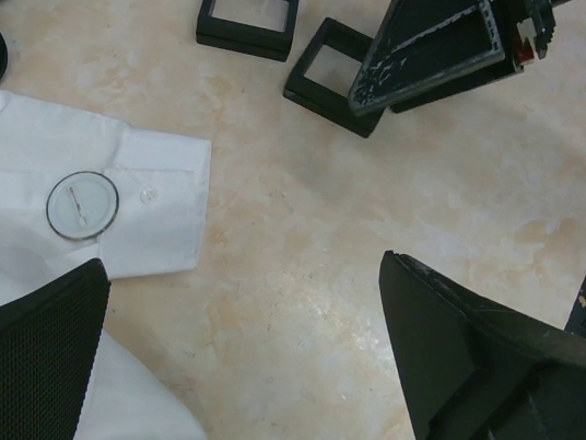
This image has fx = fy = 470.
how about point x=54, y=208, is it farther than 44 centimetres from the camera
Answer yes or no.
no

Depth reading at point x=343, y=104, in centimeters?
33.6 centimetres

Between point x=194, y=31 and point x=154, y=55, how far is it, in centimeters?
3.7 centimetres

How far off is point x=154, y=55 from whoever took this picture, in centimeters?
33.0 centimetres

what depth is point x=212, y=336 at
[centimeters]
26.7 centimetres

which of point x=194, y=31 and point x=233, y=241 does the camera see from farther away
point x=194, y=31

